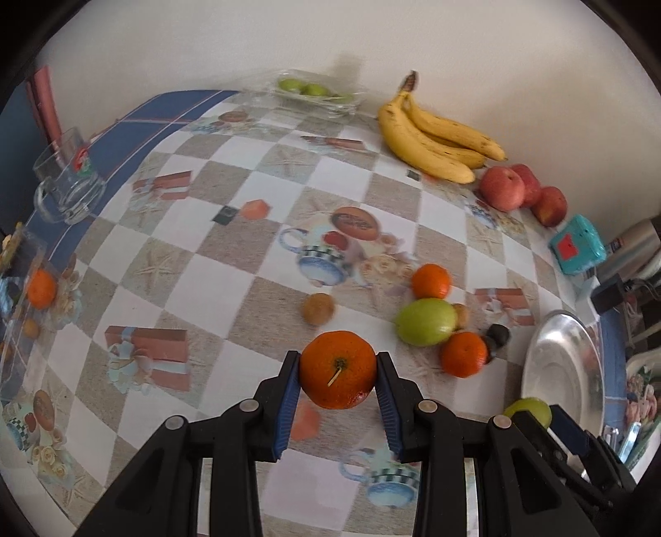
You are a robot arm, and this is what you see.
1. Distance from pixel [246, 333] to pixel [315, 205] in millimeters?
146
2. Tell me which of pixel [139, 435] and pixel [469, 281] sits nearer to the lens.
pixel [139, 435]
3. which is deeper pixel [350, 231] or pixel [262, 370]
pixel [350, 231]
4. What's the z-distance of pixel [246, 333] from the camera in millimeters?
187
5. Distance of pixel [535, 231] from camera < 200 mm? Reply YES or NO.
NO
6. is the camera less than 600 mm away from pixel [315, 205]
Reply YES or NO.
YES
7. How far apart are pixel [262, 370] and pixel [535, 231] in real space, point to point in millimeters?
453
